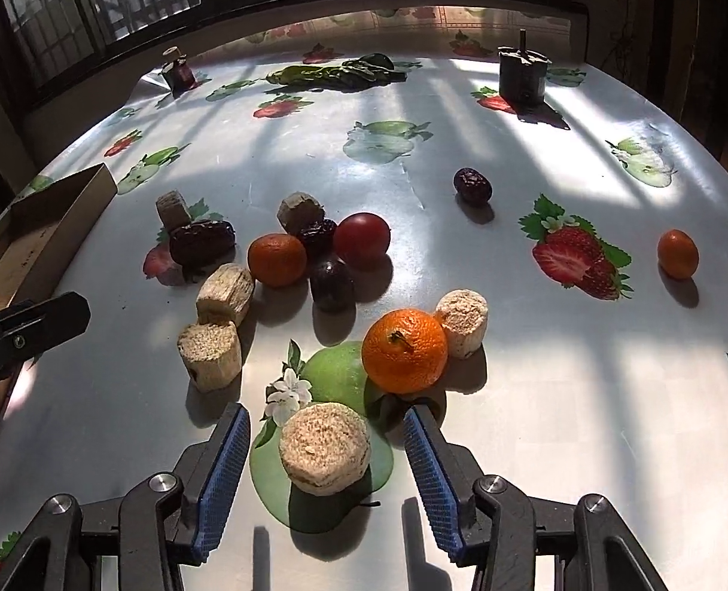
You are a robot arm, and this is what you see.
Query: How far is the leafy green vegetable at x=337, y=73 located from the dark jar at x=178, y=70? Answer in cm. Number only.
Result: 38.2
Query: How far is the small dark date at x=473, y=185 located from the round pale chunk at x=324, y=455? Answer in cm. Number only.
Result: 18.4
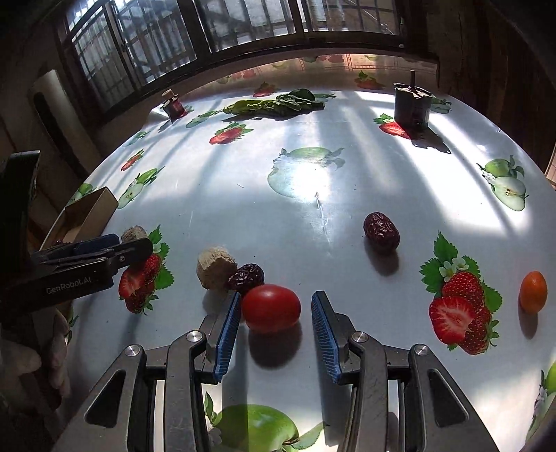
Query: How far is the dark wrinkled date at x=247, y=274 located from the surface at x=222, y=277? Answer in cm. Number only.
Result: 1.7
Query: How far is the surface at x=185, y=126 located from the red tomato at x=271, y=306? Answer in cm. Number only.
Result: 47.4
